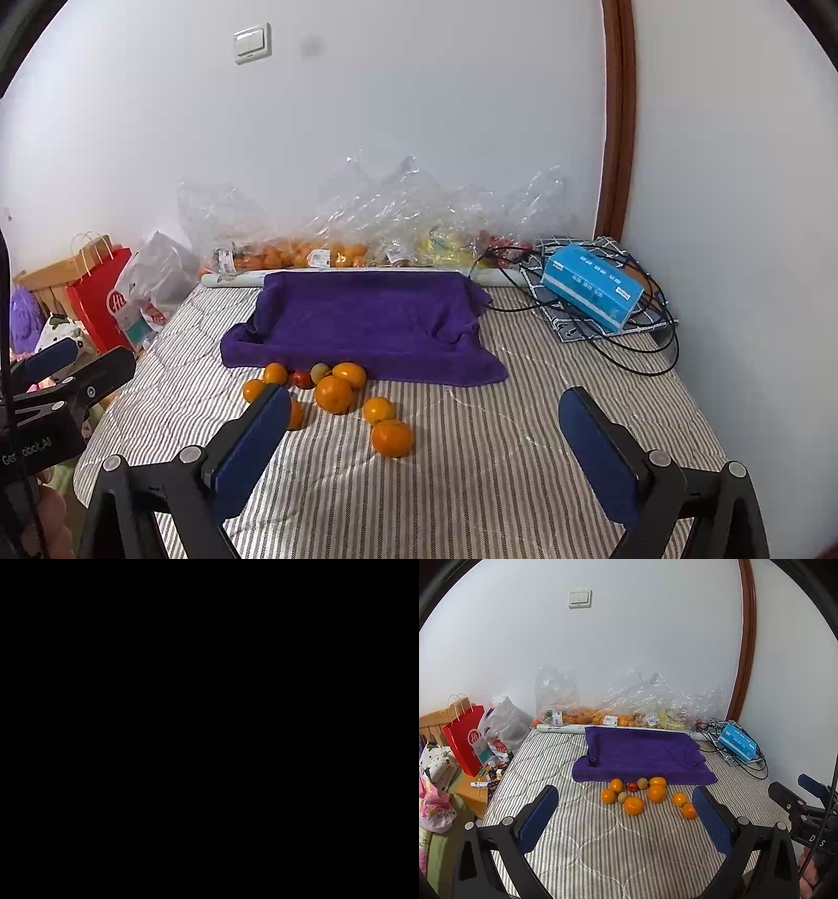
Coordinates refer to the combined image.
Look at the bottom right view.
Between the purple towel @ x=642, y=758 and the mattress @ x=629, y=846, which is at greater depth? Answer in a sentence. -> Seen from the camera, of the purple towel @ x=642, y=758 and the mattress @ x=629, y=846 the further one is the purple towel.
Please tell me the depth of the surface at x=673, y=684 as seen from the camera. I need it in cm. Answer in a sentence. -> From the viewpoint of this photo, the surface at x=673, y=684 is 66.2 centimetres away.
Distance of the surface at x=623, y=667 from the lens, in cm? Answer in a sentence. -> The distance from the camera to the surface at x=623, y=667 is 60.5 centimetres.
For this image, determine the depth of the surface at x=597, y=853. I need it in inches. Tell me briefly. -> The surface at x=597, y=853 sits 9.3 inches from the camera.
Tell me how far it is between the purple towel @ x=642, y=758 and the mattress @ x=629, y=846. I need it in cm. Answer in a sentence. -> From the purple towel @ x=642, y=758 to the mattress @ x=629, y=846 it is 27.1 centimetres.
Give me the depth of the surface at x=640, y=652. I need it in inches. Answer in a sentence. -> The range from the camera to the surface at x=640, y=652 is 22.6 inches.
